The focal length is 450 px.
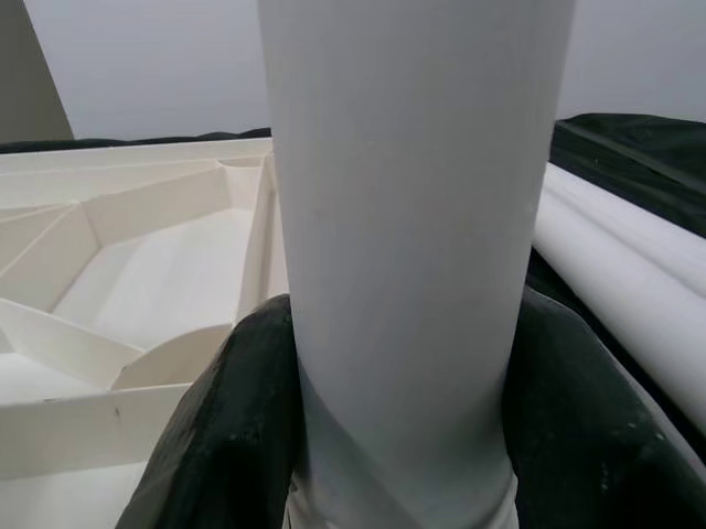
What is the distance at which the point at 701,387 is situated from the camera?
0.150 meters

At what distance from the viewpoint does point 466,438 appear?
0.068 metres

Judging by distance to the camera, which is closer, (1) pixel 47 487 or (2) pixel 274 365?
(2) pixel 274 365

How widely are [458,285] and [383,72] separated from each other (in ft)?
0.090

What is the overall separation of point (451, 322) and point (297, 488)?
45 mm

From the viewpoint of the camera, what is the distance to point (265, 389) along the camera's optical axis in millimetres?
62

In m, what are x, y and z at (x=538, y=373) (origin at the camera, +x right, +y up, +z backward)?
(0.027, -0.017, -0.066)

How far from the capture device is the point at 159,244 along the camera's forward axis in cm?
31.6

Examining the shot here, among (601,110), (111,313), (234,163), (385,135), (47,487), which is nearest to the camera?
(385,135)

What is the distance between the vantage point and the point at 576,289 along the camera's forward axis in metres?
0.217

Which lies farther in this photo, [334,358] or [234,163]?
[234,163]

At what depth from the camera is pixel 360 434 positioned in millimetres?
67

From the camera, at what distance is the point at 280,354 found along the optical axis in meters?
0.068

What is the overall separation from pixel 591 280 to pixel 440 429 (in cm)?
16.9

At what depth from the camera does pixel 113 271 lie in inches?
11.24

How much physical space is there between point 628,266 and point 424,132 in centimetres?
18.3

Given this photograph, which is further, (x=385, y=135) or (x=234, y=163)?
(x=234, y=163)

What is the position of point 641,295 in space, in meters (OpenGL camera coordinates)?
(0.119, -0.016, -0.182)

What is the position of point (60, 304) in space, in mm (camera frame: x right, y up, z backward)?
(-168, -27, -252)

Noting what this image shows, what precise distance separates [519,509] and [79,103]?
63.0cm

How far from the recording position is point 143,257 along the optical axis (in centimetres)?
30.3

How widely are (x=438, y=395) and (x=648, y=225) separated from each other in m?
0.207

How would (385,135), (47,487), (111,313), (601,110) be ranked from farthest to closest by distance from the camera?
(601,110) → (111,313) → (47,487) → (385,135)
